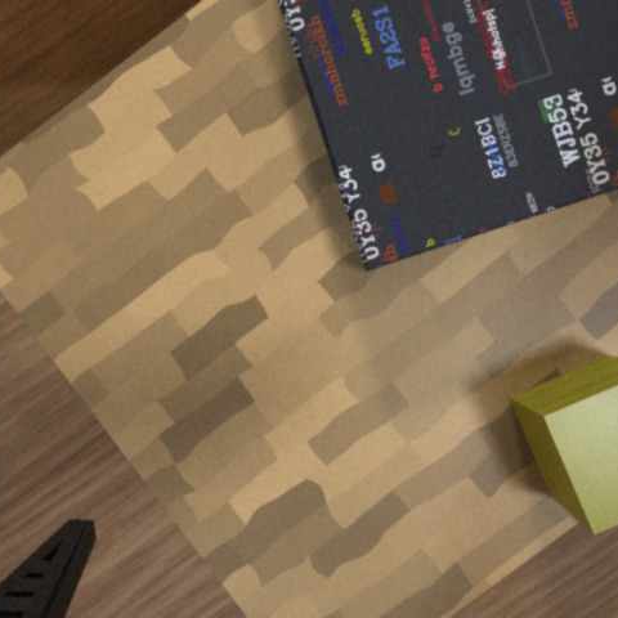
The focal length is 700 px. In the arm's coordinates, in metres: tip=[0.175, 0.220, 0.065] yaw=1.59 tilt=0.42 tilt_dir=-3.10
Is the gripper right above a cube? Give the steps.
Cube: at (612, 440)
Going straight down, the gripper lands at: (343, 408)
Offset right in the picture ≈ 0.086 m
Offset up in the picture ≈ -0.002 m
Picture right, in the arm's axes = (cos(yaw), sin(yaw)) = (cos(1.59), sin(1.59)) = (-0.019, 1.000)
Picture up, in the arm's axes = (-sin(yaw), cos(yaw)) = (-1.000, -0.019)
Move = offset right × picture right + offset up × picture up = 0.086 × (-0.019, 1.000) + (-0.002) × (-1.000, -0.019) = (0.000, 0.086) m
New position = tip + move = (0.175, 0.220) + (0.000, 0.086) = (0.175, 0.306) m
Distance to move = √(0.000² + 0.086²) = 0.086 m
Lined up (within 0.02 m)? 0.086 ≥ 0.02, so no
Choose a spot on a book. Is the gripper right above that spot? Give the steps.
Book: at (549, 99)
Going straight down, the gripper lands at: (343, 408)
Offset right in the picture ≈ 0.067 m
Offset up in the picture ≈ 0.112 m
Picture right, in the arm's axes = (cos(yaw), sin(yaw)) = (cos(1.59), sin(1.59)) = (-0.019, 1.000)
Picture up, in the arm's axes = (-sin(yaw), cos(yaw)) = (-1.000, -0.019)
Move = offset right × picture right + offset up × picture up = 0.067 × (-0.019, 1.000) + 0.112 × (-1.000, -0.019) = (-0.113, 0.065) m
New position = tip + move = (0.175, 0.220) + (-0.113, 0.065) = (0.062, 0.285) m
Distance to move = √((-0.113)² + 0.065²) = 0.130 m
Lined up (within 0.02 m)? 0.130 ≥ 0.02, so no
